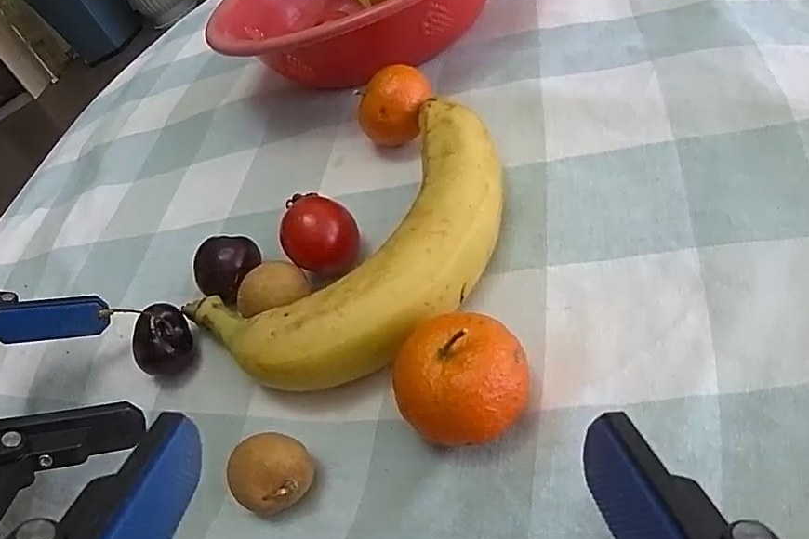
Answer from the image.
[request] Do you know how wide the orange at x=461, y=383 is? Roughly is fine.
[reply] 4 cm.
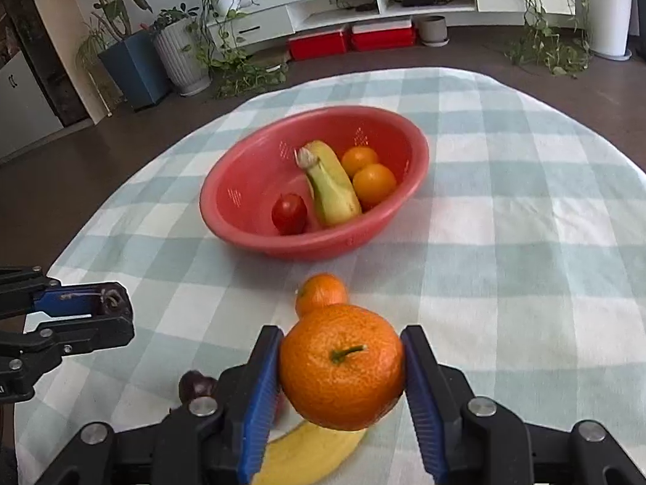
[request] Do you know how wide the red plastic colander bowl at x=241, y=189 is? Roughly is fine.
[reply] 18 cm.
